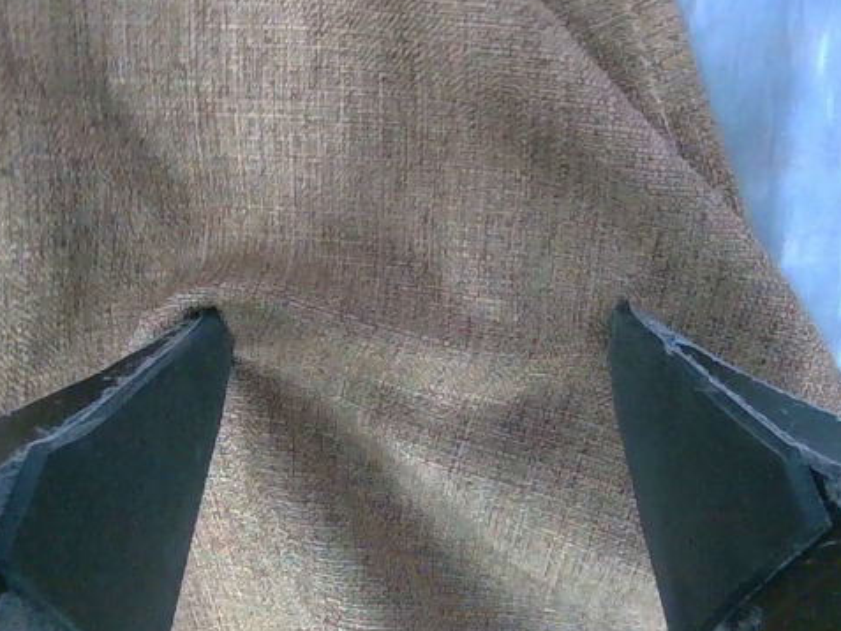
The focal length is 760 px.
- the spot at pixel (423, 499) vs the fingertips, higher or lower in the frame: lower
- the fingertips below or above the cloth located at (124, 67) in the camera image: below
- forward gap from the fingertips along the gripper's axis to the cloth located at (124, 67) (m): 0.032
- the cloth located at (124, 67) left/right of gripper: left
